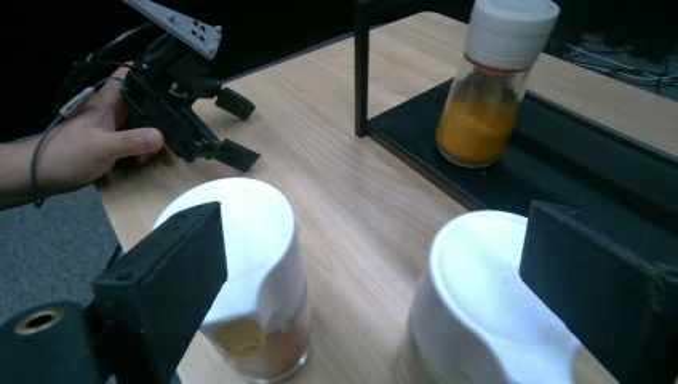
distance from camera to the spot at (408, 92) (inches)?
17.7in.
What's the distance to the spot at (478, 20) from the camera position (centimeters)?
24.8cm.
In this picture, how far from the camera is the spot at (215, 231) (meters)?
0.082m.
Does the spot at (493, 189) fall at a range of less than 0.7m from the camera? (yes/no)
Yes.
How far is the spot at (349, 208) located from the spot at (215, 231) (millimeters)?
240mm.
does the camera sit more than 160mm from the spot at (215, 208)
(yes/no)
No.
